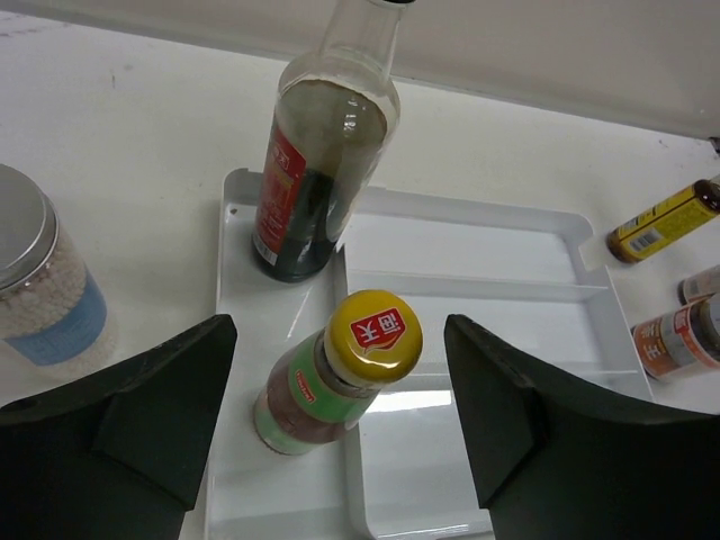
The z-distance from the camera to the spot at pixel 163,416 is 10 cm.
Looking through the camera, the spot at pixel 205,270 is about 34 cm away.
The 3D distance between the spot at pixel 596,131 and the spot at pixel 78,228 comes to 61 cm.
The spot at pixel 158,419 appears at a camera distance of 10 cm.
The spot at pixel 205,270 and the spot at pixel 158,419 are 26 cm apart.
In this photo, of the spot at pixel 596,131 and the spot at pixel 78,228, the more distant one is the spot at pixel 596,131.
